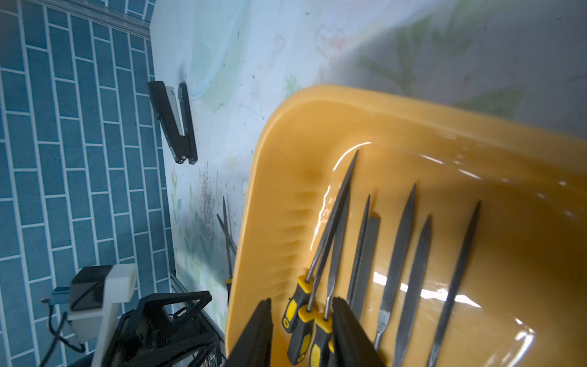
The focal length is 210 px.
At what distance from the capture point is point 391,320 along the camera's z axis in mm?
136

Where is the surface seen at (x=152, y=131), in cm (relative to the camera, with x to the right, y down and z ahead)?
(-45.6, -17.2, 65.9)

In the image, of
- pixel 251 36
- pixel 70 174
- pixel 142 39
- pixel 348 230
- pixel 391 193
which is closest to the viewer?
pixel 391 193

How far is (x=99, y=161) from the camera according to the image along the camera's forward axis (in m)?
0.571

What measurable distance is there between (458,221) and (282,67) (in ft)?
0.607

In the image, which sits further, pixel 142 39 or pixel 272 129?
pixel 142 39

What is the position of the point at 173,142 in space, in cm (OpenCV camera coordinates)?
(-22.5, -8.0, 38.1)

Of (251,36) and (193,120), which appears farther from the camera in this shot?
(193,120)

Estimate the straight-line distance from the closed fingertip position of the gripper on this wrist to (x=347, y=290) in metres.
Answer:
0.081

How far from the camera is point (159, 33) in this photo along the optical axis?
20.85 inches

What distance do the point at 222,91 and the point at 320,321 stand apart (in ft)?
0.961

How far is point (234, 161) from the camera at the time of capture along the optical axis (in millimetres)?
291

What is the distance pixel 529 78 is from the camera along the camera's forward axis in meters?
0.089

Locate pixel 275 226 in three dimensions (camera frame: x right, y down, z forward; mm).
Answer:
(-16, 27, 160)

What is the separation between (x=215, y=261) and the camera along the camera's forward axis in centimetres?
37.6

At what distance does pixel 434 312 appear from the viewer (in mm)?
118

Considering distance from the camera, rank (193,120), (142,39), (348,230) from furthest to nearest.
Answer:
(142,39), (193,120), (348,230)

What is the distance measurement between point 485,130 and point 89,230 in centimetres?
79.5

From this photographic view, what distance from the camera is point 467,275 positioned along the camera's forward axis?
0.348 ft

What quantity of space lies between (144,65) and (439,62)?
0.826 meters

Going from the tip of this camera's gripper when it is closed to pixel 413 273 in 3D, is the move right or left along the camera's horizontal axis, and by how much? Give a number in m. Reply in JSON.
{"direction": "right", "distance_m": 0.071}

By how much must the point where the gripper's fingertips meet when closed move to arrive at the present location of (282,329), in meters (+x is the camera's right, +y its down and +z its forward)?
(-0.014, 0.081, 0.114)

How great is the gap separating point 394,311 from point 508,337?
0.053 meters

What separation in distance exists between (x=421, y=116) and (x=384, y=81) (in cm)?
8.2

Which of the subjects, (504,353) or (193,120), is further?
(193,120)

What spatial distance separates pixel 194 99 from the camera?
1.262 ft

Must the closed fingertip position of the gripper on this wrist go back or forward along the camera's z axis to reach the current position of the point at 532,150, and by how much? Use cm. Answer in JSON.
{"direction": "back", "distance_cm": 4.6}
